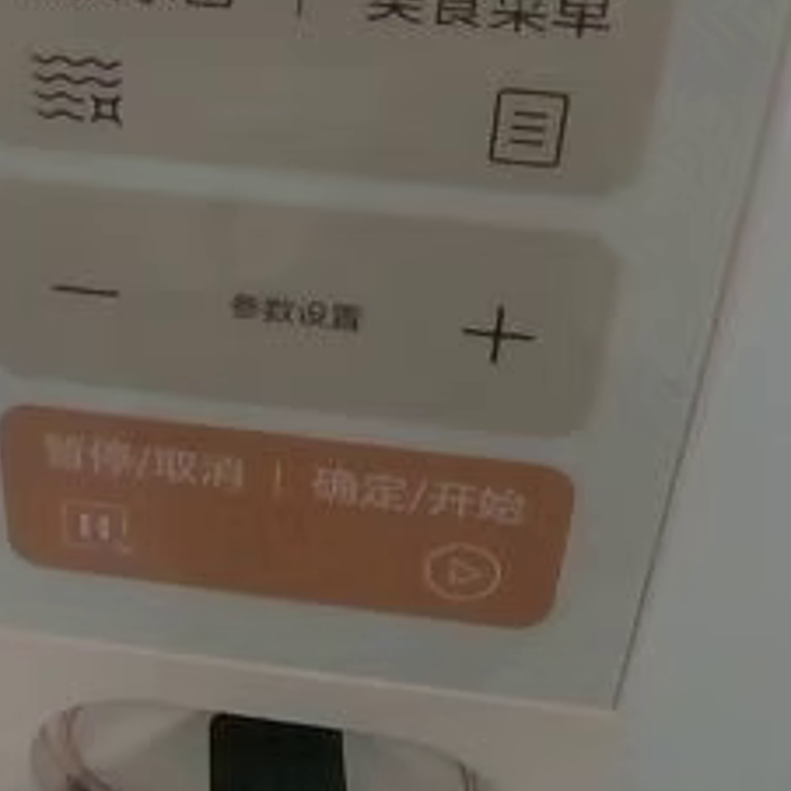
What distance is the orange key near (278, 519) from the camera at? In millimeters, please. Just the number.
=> 142
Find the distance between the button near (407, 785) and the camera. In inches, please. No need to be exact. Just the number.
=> 6
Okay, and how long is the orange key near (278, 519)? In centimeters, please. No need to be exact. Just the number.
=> 6
